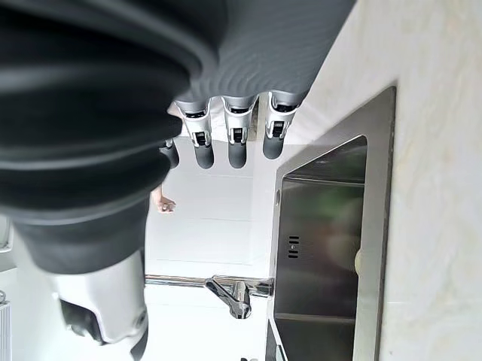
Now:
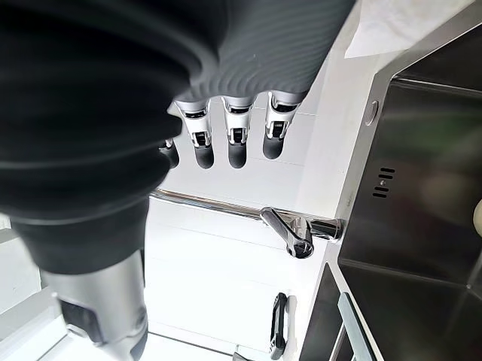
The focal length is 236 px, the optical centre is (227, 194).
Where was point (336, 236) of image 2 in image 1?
[269, 294]
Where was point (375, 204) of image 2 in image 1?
[291, 263]
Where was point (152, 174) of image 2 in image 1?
on the gripper
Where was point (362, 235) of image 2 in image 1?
[287, 290]
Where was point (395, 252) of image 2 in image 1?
[314, 302]
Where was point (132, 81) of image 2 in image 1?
on the gripper
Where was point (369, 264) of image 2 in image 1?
[297, 316]
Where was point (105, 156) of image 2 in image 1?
on the gripper
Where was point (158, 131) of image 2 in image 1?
on the gripper
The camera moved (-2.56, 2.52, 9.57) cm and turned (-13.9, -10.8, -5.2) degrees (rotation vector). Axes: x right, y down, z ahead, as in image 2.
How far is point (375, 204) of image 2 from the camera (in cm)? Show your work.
Same point in image 1: (291, 263)
Lens distortion: small
Corrected for the turn = (291, 263) rotated by (13.9, 10.8, 5.2) degrees = (334, 214)
Disparity in x = 334 - 375 = -41 px
Pixels from centre = 334 - 227 = 107 px
Depth = (focal length * move right - pixels from centre * move ahead) / disparity = (236 * (-2.56) - 107 * 9.57) / (-41) = (-604.16 - 1023.99) / (-41) = -1628.15 / (-41) = 39.7 cm
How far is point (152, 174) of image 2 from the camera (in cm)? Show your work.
Same point in image 1: it moves with the camera, so can't triangulate
Estimated depth ≈ 6.1 cm
